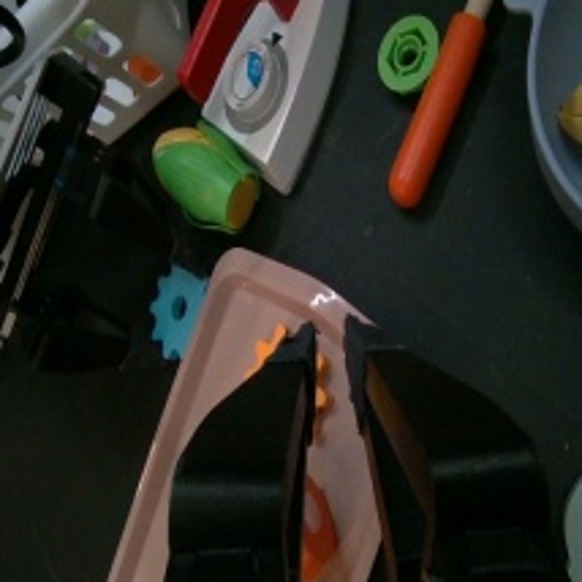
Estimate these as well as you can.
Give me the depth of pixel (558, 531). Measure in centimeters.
17.1 cm
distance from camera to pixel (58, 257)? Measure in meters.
0.388 m
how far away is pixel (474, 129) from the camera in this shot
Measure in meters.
0.217 m
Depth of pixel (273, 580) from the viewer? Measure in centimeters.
6.9 cm
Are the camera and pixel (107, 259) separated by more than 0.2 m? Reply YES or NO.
YES
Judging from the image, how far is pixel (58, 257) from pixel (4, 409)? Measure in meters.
0.116 m
